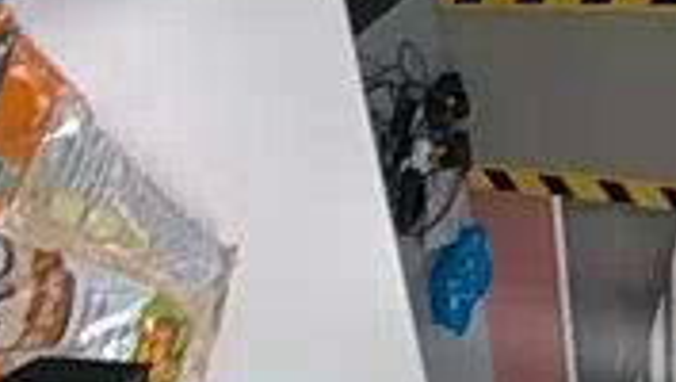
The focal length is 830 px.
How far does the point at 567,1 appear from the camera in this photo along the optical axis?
2195 mm

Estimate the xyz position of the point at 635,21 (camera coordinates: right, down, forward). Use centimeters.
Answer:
(80.5, -45.9, 213.2)

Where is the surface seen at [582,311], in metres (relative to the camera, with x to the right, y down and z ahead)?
(1.284, 0.632, 4.279)

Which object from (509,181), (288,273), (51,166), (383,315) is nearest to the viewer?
(51,166)

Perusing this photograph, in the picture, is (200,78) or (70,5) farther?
(200,78)

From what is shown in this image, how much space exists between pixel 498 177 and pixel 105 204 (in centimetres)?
229.7

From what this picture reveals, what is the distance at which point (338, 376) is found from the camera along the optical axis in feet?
2.220

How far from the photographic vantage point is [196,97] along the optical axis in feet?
1.629

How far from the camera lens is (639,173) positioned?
7.676ft

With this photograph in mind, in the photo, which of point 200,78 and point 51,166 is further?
point 200,78

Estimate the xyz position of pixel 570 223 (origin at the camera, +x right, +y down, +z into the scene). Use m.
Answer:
(1.121, 0.157, 3.902)

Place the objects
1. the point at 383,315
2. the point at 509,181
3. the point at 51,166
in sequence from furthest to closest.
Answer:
1. the point at 509,181
2. the point at 383,315
3. the point at 51,166

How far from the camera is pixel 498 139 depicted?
8.280 feet

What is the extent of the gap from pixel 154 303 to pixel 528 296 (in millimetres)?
3195

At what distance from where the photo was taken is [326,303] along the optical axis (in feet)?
2.136

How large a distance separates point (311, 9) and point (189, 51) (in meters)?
0.128

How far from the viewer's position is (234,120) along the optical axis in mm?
530

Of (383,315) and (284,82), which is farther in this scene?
(383,315)

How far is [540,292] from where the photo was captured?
11.801 feet

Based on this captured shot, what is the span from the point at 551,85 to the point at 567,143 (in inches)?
7.36

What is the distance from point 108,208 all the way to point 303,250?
25.3cm

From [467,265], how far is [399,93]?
658 mm

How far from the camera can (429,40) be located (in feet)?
7.808
